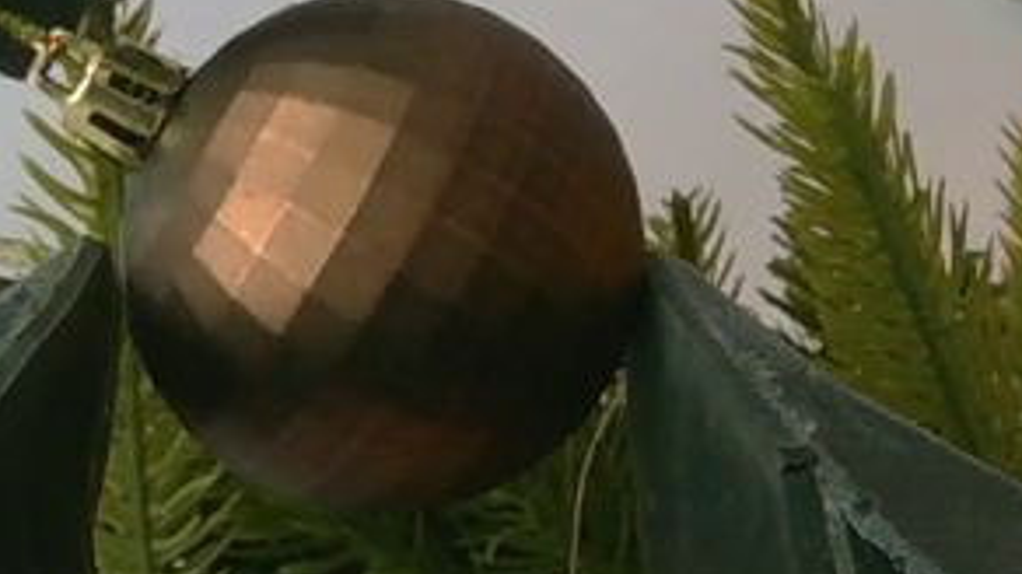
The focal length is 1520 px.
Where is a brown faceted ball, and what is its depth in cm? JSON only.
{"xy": [383, 222], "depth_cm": 12.2}
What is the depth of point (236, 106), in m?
0.129
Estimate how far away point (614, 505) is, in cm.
17.7
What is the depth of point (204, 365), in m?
0.125
